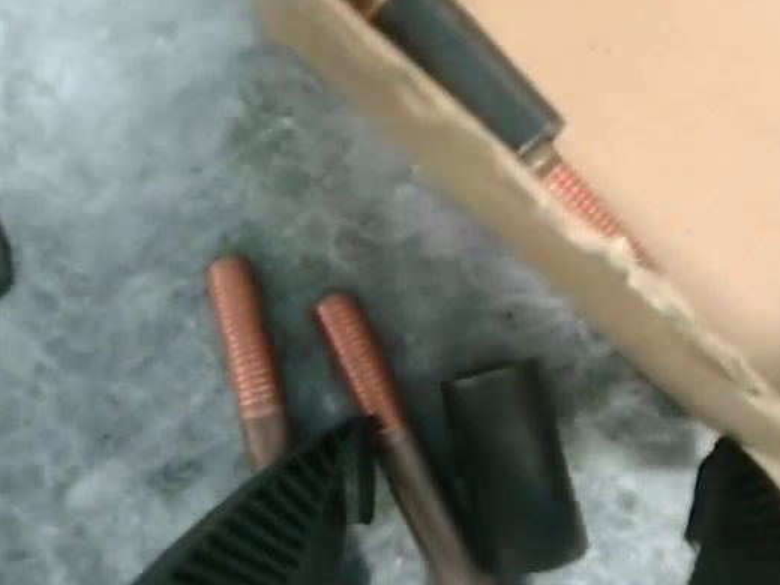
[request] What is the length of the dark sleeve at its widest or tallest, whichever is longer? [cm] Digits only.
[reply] 3.6
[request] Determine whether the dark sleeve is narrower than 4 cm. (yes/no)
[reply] Yes.
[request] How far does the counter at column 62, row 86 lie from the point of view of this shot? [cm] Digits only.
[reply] 13.5
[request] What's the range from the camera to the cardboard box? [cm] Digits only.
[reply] 13.6
